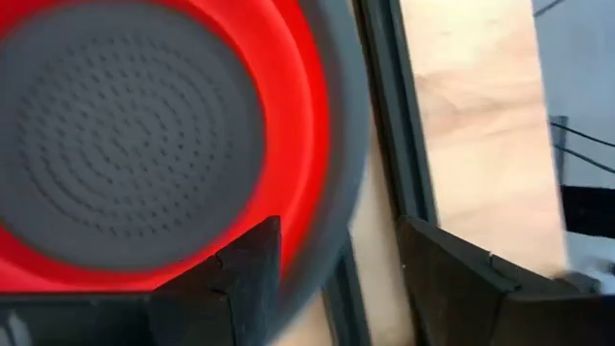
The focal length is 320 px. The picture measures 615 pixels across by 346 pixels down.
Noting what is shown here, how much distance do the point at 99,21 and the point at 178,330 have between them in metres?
0.18

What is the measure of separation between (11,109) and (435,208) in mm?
232

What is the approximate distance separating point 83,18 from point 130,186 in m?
0.09

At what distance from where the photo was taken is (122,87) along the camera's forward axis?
16.4cm

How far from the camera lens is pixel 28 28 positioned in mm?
154

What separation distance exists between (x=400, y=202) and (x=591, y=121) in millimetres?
1257

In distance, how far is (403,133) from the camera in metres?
0.18

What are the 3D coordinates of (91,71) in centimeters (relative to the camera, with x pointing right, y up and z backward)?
(-11.1, 5.2, -16.0)

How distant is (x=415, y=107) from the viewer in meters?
0.18

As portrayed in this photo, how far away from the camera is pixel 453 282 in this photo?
72 millimetres

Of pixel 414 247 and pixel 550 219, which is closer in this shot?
pixel 414 247

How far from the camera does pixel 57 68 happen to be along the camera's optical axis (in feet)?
0.51

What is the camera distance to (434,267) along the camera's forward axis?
0.08 metres

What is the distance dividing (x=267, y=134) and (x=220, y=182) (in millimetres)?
38

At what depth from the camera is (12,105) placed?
0.15 m

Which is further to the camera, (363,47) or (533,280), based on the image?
(363,47)

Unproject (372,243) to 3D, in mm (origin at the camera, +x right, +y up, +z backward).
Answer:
(39, -43, -189)

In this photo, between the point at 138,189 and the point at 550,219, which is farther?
the point at 550,219

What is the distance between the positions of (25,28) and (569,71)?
1.36 metres

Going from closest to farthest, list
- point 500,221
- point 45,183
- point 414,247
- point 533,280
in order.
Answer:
point 533,280, point 414,247, point 45,183, point 500,221

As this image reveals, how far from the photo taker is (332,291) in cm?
17.9

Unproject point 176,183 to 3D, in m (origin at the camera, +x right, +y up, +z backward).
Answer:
(-0.072, -0.006, -0.172)

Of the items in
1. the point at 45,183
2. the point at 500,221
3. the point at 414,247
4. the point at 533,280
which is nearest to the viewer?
the point at 533,280
